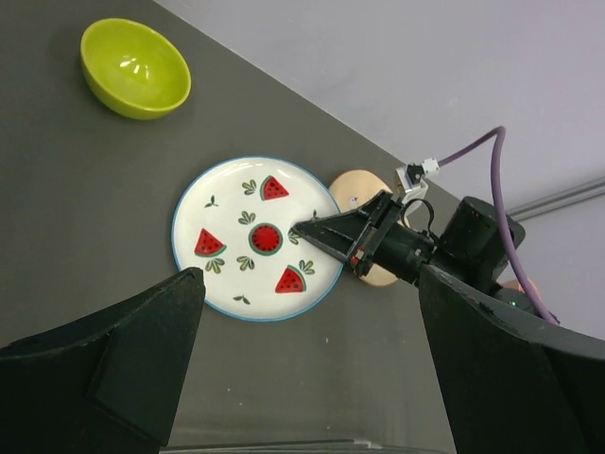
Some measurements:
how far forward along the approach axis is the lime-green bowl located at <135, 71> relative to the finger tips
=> 33.2 centimetres.
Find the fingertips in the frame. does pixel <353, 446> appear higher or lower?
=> Lower.
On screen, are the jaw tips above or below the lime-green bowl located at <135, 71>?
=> Below.
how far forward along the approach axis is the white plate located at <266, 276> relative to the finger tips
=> 15.6 centimetres.
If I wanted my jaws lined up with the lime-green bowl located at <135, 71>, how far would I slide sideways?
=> 20.5 centimetres left.
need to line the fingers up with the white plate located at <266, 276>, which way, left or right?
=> Left.
